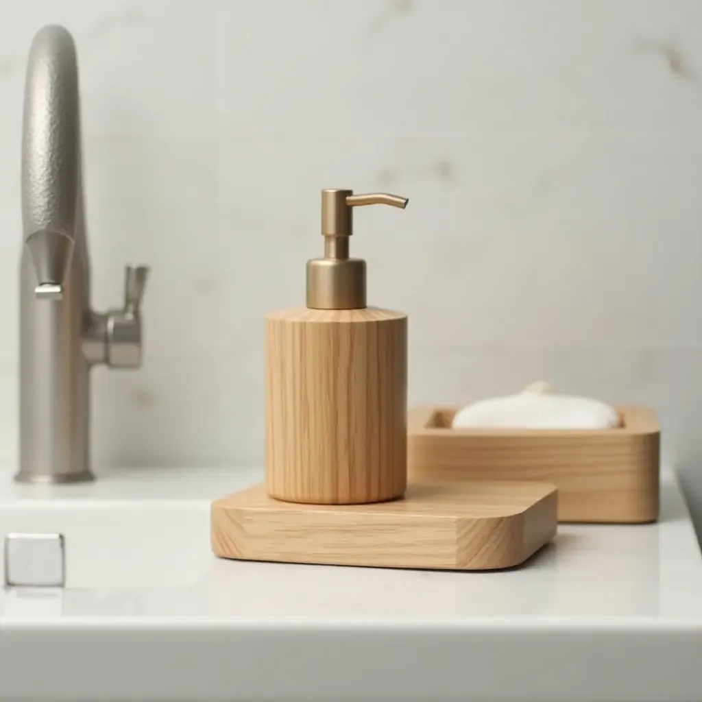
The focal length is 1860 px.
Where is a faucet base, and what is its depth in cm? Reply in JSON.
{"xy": [54, 478], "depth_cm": 115.9}
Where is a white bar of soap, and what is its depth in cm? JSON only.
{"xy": [537, 412], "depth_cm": 109.4}
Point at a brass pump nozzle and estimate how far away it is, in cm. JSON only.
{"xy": [336, 260], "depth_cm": 98.5}
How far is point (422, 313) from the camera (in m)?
1.22
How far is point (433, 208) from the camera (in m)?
1.21
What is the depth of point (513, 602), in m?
0.88
